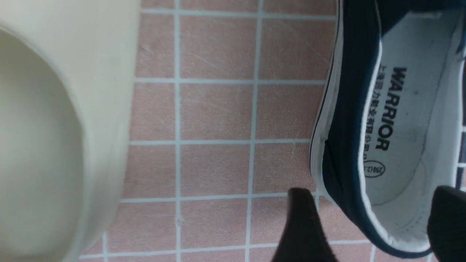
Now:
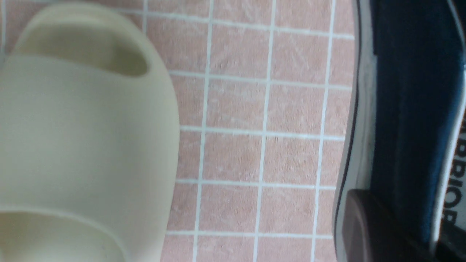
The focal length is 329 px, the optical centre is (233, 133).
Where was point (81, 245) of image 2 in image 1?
[36, 105]
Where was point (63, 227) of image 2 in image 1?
[8, 81]
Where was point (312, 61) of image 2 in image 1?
out of view
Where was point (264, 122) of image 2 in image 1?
out of view
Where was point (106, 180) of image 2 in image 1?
out of view
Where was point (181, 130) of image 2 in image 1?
out of view
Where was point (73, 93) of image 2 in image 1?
out of view
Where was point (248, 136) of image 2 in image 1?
out of view
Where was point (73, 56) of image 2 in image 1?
out of view
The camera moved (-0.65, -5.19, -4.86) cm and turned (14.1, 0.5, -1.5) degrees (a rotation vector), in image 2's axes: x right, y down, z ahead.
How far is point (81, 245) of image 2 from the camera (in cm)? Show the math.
In image 1: (36, 105)
Lens distortion: small
With the camera's turn undone = (36, 105) rotated by (-14.1, -0.5, 1.5) degrees = (30, 181)
Disparity in y = 181 - 245 = -64 px
Pixels from centre = 181 - 133 = 48 px
Depth = (focal length * move down - pixels from centre * move ahead) / disparity = (329 * (-5.19) - 48 * (-4.86)) / (-64) = (-1707.51 - (-233.28)) / (-64) = -1474.23 / (-64) = 23.0 cm
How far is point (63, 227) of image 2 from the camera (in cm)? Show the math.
In image 1: (8, 81)
Lens distortion: small
With the camera's turn undone = (8, 81) rotated by (-14.1, -0.5, 1.5) degrees = (7, 157)
Disparity in y = 157 - 227 = -70 px
Pixels from centre = 157 - 133 = 24 px
Depth = (focal length * move down - pixels from centre * move ahead) / disparity = (329 * (-5.19) - 24 * (-4.86)) / (-70) = (-1707.51 - (-116.64)) / (-70) = -1590.87 / (-70) = 22.7 cm
